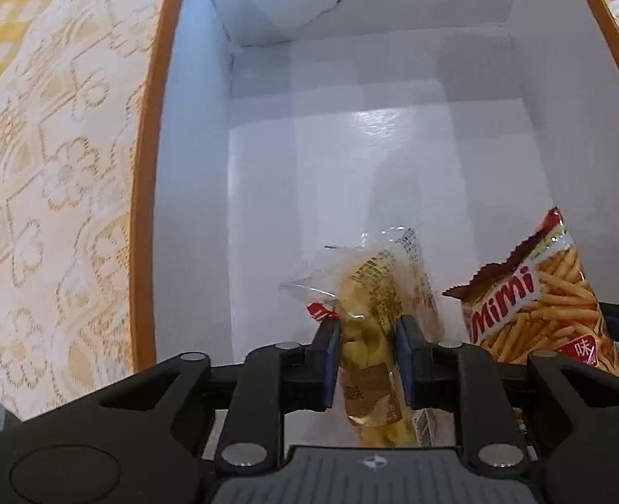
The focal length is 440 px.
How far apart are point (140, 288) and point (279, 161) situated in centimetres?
14.7

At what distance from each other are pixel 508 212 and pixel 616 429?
0.209 meters

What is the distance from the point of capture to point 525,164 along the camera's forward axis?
0.814 feet

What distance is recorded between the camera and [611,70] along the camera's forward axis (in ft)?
0.503

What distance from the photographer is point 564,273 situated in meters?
0.135

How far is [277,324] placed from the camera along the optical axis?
0.251 metres

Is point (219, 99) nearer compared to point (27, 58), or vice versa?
point (219, 99)

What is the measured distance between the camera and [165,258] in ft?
0.571

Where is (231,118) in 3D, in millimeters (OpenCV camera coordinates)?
(-54, -89, 284)

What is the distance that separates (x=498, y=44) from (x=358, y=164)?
0.464 feet

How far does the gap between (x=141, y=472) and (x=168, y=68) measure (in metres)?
0.177

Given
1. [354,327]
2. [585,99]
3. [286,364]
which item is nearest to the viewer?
[286,364]

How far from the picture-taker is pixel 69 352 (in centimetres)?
26.8

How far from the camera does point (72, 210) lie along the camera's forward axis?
29.2 centimetres

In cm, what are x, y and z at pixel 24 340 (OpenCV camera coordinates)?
(-21.9, 6.9, 27.6)

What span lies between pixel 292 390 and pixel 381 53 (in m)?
0.252

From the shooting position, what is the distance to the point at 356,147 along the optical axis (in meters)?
0.267

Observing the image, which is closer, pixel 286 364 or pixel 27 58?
pixel 286 364

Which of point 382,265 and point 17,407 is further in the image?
point 17,407

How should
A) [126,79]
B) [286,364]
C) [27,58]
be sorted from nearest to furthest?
[286,364] → [126,79] → [27,58]

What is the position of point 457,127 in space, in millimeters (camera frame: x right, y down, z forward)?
(94, -79, 260)

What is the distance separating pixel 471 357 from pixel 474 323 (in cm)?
7.7

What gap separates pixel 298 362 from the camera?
0.351ft
